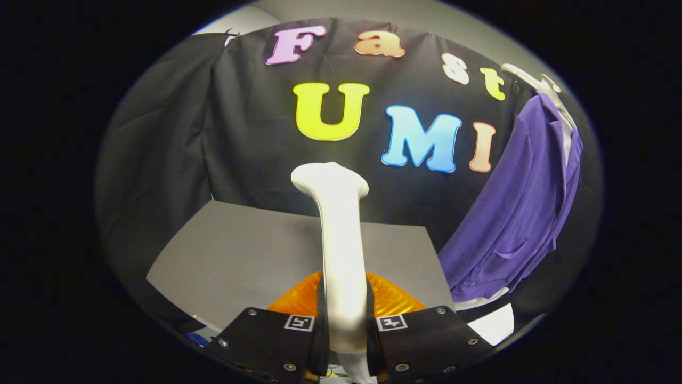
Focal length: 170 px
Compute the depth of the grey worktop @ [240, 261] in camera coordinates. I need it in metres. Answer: 0.23 metres
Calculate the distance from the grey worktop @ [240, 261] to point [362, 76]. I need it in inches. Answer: 32 inches
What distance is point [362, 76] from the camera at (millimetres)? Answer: 551 millimetres
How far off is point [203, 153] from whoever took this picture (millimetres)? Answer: 548 millimetres
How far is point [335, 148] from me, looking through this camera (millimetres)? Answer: 687 millimetres
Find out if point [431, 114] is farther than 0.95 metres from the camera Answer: no
